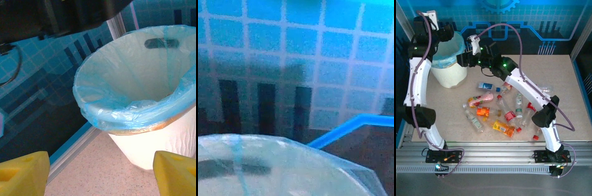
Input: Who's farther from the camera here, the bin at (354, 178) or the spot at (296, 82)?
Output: the spot at (296, 82)
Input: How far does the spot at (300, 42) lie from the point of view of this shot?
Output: roughly 347 mm
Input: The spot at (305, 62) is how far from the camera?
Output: roughly 362 mm
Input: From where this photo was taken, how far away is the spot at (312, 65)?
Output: roughly 363 mm
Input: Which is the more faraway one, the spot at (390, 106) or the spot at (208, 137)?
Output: the spot at (390, 106)
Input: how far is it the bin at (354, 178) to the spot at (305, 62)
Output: roughly 145 mm
